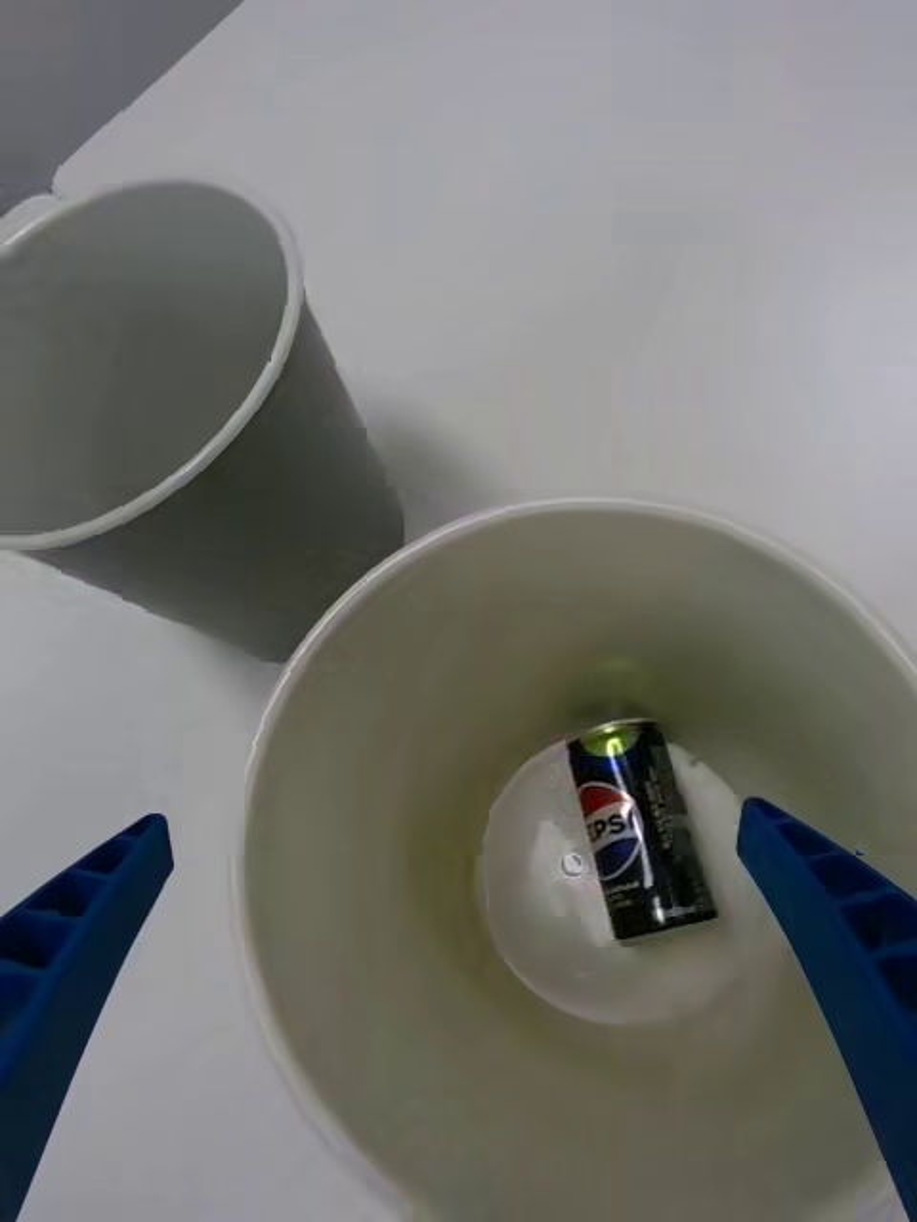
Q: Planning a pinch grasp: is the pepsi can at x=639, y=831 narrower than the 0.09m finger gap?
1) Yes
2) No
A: 1
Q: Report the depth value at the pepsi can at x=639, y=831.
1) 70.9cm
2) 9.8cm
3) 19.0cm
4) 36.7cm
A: 4
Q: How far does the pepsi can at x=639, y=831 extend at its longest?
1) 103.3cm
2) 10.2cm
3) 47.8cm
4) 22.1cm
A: 2
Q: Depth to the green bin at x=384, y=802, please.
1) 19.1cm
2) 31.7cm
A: 2
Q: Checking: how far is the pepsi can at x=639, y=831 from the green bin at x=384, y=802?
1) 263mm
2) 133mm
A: 2
